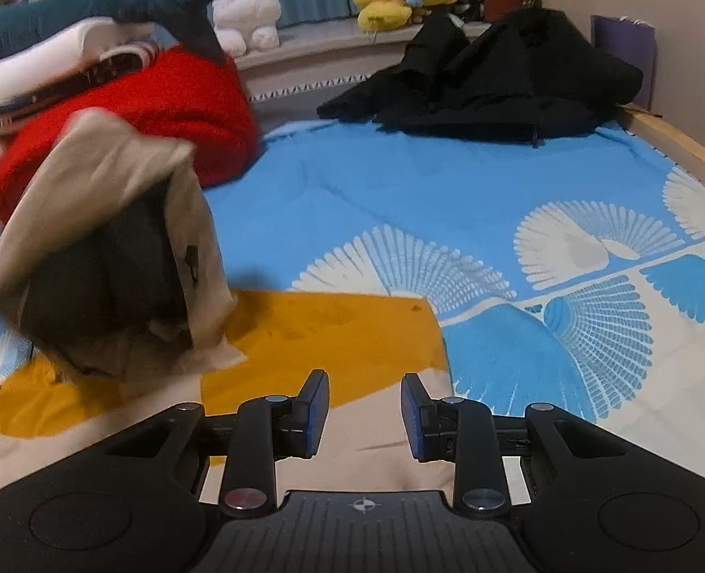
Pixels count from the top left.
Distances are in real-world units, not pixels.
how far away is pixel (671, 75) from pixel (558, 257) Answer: 0.99 meters.
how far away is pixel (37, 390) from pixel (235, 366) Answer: 0.28 meters.
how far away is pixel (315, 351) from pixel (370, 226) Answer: 0.23 meters.
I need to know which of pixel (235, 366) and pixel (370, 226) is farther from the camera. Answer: Pixel (370, 226).
